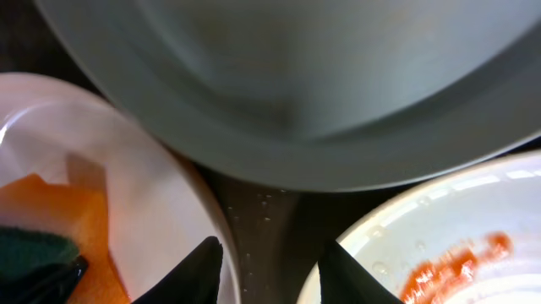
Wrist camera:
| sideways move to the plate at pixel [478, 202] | 8 centimetres to the right |
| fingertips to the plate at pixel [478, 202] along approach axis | 1 centimetre |
